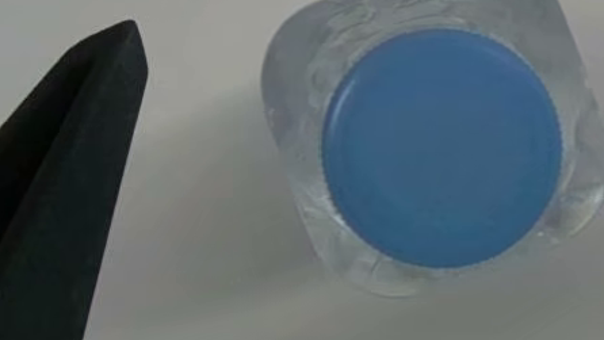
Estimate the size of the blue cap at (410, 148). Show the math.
Actual span ≈ 3.1 cm
Edges: (322, 148), (561, 148)
Span in pixels = 561 - 322 = 239 px
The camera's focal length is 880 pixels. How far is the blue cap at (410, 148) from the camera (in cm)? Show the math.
Depth = focal length × actual span / span in pixels = 880 × 3.1 / 239 = 11.4 cm
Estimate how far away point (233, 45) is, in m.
0.289
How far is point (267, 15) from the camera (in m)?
0.289
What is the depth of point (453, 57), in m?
0.114
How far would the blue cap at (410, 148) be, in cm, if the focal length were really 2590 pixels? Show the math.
Depth = focal length × actual span / span in pixels = 2590 × 3.1 / 239 = 33.6 cm
